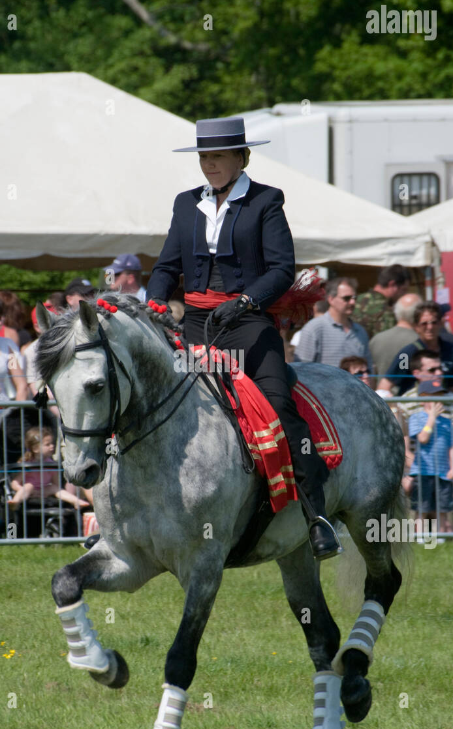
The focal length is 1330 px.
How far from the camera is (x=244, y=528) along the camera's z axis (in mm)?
6443

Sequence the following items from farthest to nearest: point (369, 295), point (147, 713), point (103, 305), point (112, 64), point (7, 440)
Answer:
point (112, 64)
point (369, 295)
point (7, 440)
point (147, 713)
point (103, 305)

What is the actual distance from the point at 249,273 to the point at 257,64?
27.3 meters

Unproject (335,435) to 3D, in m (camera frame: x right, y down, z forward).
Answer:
(0.56, 0.37, 6.90)

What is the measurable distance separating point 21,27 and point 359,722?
31.4 metres

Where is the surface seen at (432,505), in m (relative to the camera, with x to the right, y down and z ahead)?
(1.84, 1.25, 11.87)

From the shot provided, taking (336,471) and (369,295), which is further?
(369,295)

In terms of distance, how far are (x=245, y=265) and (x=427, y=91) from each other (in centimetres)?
2506

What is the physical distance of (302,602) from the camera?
7.02 meters

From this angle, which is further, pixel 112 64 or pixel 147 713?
pixel 112 64

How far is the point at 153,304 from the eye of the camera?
246 inches

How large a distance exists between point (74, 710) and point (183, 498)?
6.21ft

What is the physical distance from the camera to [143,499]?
6.01 m

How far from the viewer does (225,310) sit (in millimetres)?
6159

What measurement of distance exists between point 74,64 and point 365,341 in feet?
73.3

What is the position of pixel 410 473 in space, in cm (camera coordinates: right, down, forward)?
(165, 97, 1190)

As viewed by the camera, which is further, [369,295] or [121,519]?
[369,295]

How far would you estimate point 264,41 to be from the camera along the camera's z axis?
3266 cm

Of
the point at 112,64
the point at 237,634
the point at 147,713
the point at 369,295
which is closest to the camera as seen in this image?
the point at 147,713

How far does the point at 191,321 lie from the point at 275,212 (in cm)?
69

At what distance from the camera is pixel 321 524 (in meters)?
6.44

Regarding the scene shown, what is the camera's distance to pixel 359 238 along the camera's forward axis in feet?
48.2

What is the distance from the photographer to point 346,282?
42.5 ft
